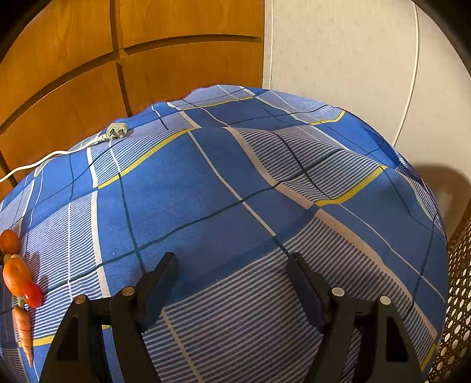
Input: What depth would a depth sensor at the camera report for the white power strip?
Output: About 0.231m.
